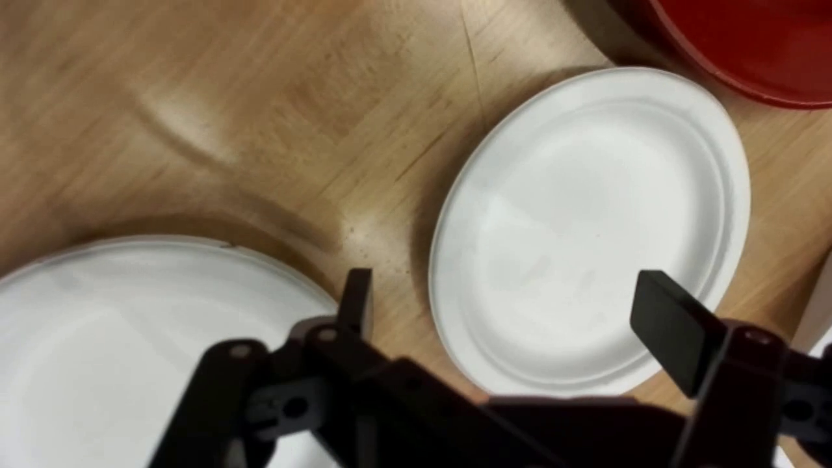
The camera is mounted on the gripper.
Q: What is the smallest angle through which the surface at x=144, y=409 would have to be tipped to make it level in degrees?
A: 4
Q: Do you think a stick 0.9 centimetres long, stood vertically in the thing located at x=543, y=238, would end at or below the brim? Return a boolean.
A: true
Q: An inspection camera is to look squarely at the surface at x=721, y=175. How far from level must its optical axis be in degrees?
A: 58
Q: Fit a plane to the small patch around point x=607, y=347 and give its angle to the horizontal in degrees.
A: 33
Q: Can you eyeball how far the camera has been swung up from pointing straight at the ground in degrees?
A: 25
